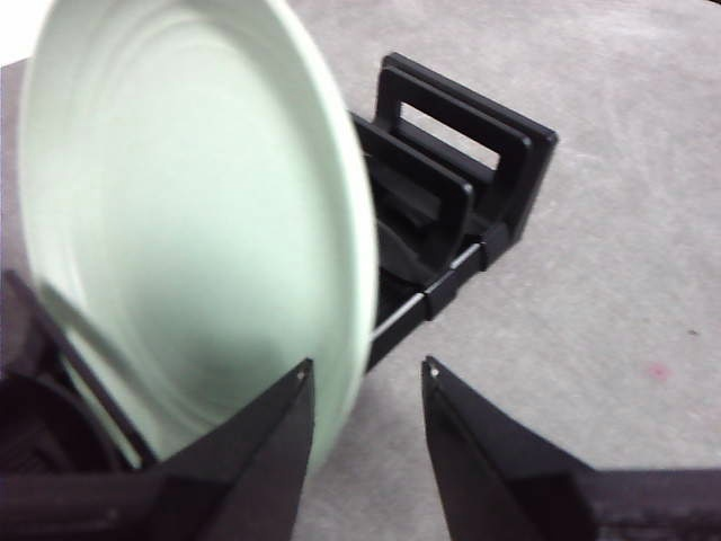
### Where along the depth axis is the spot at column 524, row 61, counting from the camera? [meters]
0.467 m, roughly.

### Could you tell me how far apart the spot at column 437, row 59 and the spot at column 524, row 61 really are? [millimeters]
Looks like 79 mm.

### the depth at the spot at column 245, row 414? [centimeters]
It's 9.9 cm away.

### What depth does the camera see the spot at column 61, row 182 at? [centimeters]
I'd estimate 21.7 cm.

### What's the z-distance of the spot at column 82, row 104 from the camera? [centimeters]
About 20.1 cm.

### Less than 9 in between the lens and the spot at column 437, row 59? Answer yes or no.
no

